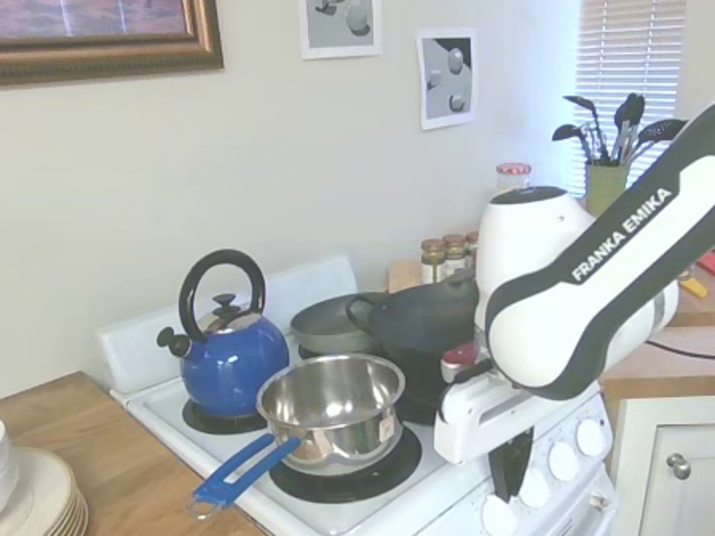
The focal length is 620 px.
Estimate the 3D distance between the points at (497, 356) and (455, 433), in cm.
13.6
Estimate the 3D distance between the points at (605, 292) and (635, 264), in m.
0.027
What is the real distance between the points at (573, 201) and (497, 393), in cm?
19.2
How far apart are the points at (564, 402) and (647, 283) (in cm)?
31.4
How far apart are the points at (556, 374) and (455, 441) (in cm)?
17.1
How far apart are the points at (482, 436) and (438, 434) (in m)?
0.044
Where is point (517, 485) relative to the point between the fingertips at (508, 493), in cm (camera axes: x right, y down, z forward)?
0.7, -1.3, -1.4
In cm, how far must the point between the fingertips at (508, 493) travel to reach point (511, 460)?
6.2
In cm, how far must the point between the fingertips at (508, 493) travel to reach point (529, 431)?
8.7
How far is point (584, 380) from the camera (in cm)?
44.7
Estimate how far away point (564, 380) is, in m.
0.449
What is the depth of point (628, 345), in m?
0.471
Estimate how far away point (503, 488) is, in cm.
69.3
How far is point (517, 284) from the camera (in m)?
0.461
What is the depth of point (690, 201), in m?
0.366
